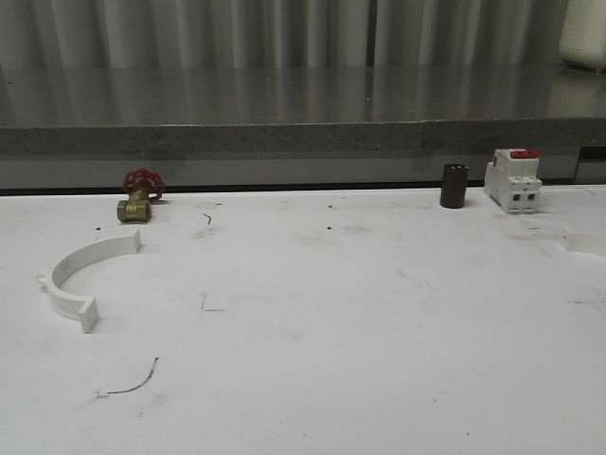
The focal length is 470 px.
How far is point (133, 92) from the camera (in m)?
1.24
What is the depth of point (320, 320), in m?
0.39
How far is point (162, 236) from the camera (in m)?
0.54
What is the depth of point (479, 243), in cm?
51.2
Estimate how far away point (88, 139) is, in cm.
62.4
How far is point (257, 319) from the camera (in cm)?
39.2
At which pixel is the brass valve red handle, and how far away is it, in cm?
(144, 185), 60.0 cm
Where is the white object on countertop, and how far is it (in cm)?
(583, 40), 101.3 cm
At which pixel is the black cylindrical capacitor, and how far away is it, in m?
(454, 177), 0.576 m
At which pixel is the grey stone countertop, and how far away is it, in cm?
(45, 110), 128.5 cm
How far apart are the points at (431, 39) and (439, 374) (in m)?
1.07
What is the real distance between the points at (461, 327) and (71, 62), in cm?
121.7
